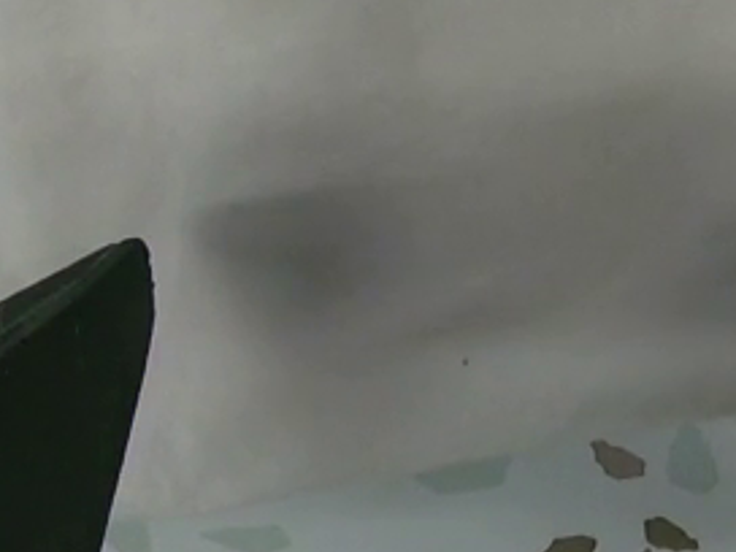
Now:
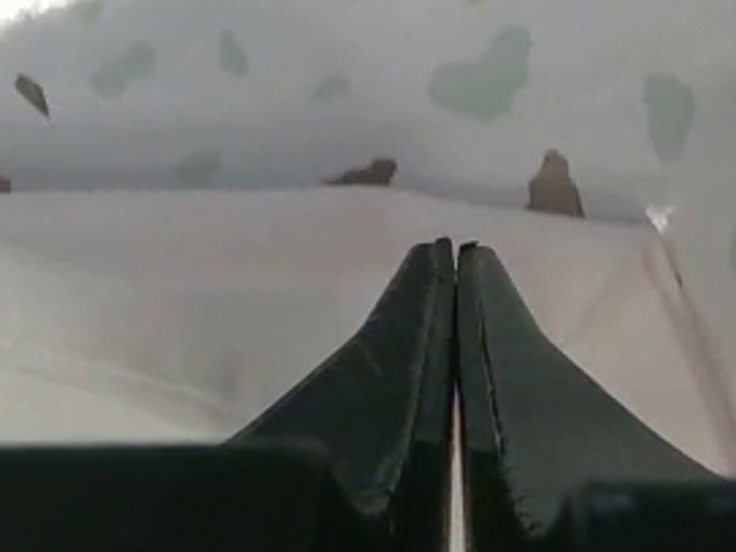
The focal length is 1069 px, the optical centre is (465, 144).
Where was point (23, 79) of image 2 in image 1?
out of view
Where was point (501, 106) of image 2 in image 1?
out of view
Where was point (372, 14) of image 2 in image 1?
out of view
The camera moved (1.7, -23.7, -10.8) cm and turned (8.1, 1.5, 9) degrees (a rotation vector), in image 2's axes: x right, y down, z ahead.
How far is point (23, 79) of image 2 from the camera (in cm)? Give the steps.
In image 1: out of view, so can't triangulate
Estimated depth ≈ 20.4 cm
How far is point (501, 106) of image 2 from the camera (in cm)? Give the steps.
In image 1: out of view, so can't triangulate
Estimated depth ≈ 20.6 cm
